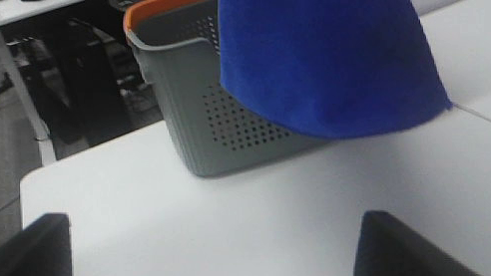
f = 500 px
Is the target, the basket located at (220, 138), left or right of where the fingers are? right
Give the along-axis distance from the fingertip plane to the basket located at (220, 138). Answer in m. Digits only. 0.37
